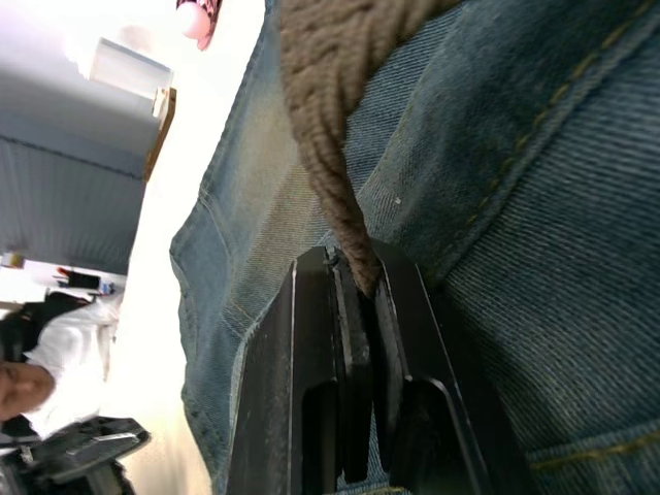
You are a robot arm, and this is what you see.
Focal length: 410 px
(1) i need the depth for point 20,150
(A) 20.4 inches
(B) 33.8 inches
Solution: (B)
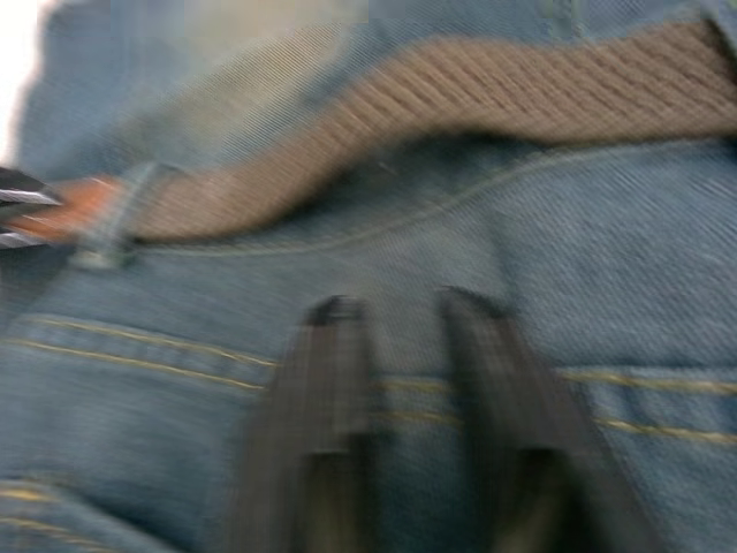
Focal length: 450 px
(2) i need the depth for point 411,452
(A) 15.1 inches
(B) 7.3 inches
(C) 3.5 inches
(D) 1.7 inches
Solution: (C)
